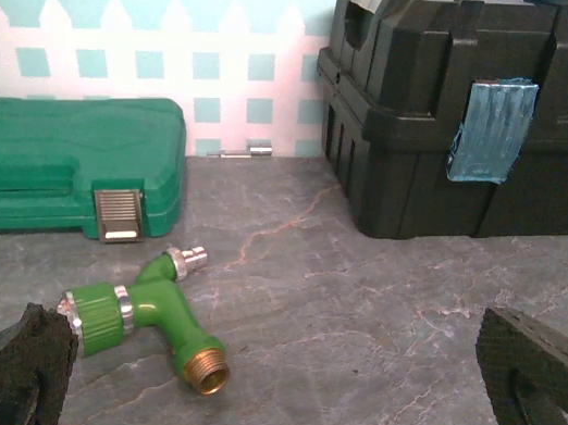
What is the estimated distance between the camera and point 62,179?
32.7cm

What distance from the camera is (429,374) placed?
0.817 feet

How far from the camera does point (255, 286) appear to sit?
0.304 metres

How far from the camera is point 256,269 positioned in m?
0.319

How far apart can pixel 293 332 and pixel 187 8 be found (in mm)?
345

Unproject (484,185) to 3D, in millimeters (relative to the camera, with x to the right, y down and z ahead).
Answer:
(158, -22, 335)

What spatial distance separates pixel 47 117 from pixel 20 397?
385 mm

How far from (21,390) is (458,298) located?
0.287 m

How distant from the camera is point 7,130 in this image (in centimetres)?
36.9

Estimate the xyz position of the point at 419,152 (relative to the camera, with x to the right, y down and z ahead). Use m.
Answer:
(0.097, -0.043, 0.305)

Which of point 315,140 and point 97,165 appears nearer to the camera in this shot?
point 97,165

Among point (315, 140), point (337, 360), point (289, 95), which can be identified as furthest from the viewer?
point (315, 140)

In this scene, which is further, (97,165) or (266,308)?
(97,165)

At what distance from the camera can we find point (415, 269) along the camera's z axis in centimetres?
33.0

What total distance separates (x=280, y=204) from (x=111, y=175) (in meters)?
0.153

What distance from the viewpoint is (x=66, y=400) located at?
0.221 m

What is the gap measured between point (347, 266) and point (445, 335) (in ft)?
0.279

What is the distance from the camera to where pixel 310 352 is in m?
0.257

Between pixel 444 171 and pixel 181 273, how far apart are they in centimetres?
20.5

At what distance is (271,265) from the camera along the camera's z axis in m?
0.324

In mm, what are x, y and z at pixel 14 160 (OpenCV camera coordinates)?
(-210, -41, 324)

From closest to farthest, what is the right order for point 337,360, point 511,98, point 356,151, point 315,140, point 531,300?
point 337,360, point 511,98, point 531,300, point 356,151, point 315,140
